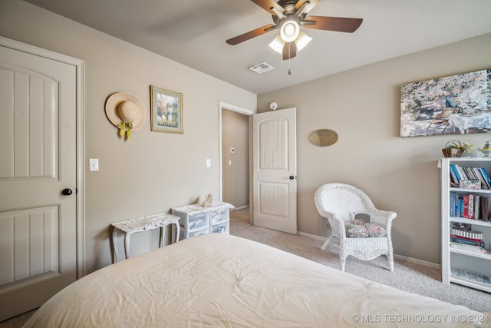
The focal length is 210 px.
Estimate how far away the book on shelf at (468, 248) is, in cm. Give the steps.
Endpoints: (449, 245), (486, 251)
True size: about 35.7 cm
Apparent size = sqrt((486 - 449)^2 + (251 - 245)^2) = 37 px
Distance from the camera = focal length * true size / apparent size = 210 * 35.7 / 37 = 202.6 cm
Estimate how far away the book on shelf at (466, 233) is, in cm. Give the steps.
Endpoints: (450, 231), (483, 236)
True size: about 33.4 cm
Apparent size = sqrt((483 - 450)^2 + (236 - 231)^2) = 33 px
Distance from the camera = focal length * true size / apparent size = 210 * 33.4 / 33 = 212.5 cm
